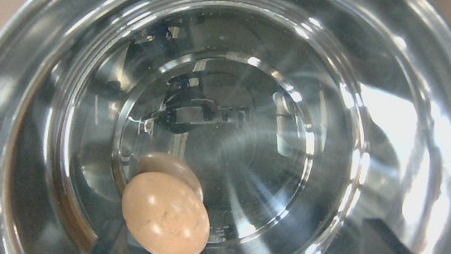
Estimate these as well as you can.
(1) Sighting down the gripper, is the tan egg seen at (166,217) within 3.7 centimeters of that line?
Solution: no
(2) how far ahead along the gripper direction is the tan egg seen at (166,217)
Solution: around 7.4 centimeters
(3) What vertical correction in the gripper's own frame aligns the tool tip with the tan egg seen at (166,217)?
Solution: down by 2.9 centimeters
